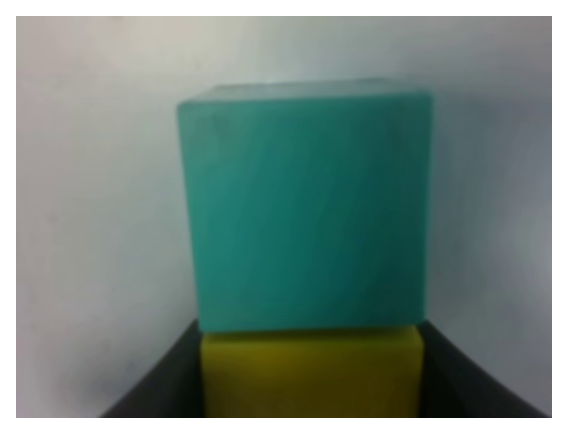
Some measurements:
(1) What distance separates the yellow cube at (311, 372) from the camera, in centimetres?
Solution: 10.3
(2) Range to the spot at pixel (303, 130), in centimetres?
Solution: 8.7
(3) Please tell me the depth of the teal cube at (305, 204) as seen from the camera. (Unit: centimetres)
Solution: 9.3
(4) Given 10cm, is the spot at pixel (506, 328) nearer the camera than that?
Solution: no
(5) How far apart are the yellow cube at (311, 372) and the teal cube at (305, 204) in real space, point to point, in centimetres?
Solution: 3.5
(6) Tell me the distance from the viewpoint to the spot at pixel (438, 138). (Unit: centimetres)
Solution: 11.8
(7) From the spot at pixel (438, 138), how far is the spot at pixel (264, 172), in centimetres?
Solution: 4.9
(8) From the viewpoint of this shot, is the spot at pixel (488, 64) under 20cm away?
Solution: yes
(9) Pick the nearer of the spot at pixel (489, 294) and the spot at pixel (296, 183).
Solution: spot at pixel (296, 183)
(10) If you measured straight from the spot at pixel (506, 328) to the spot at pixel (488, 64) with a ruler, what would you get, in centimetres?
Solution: 6.9
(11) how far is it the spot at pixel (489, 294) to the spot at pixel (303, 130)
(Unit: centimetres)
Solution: 7.5
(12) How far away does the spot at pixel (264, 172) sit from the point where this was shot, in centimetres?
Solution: 9.0
